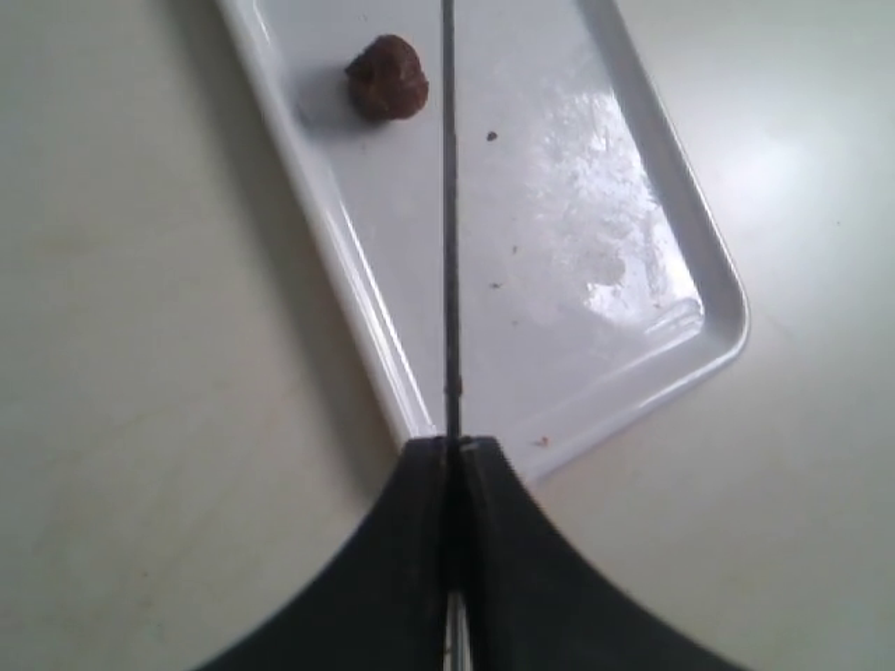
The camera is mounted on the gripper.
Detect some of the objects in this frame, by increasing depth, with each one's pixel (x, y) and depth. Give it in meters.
brown food chunk: [388, 80]; 0.235 m
white tray: [599, 283]; 0.290 m

